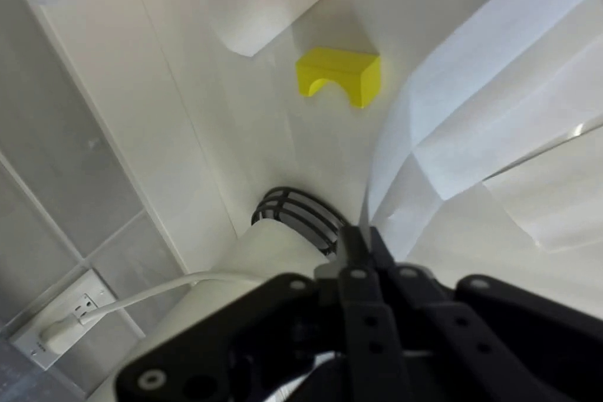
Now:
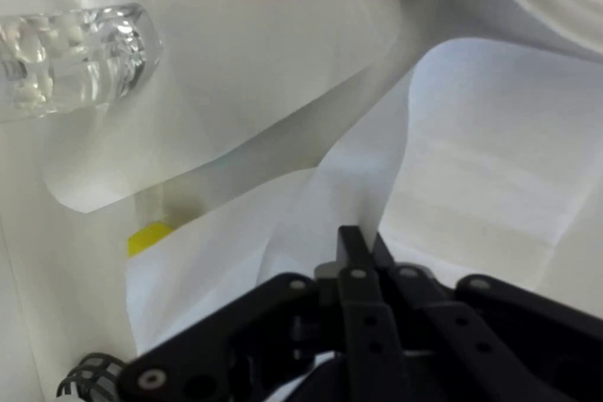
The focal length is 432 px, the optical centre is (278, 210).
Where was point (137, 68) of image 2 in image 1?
out of view
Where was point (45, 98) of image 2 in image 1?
out of view
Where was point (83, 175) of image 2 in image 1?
[246, 15]
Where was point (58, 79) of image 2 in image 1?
out of view
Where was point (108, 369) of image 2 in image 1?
[290, 196]
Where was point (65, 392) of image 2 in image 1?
[258, 219]
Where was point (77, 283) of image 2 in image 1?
[251, 128]
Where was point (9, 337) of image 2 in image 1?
[204, 188]
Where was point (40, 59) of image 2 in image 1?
out of view
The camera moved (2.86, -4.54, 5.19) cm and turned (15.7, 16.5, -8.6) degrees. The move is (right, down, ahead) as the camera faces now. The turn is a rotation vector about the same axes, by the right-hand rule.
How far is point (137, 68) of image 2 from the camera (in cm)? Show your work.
Match in image 1: out of view, so can't triangulate
Depth by eye ≈ 27.0 cm
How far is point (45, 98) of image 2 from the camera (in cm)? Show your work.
Match in image 1: out of view, so can't triangulate
Depth by eye ≈ 23.3 cm
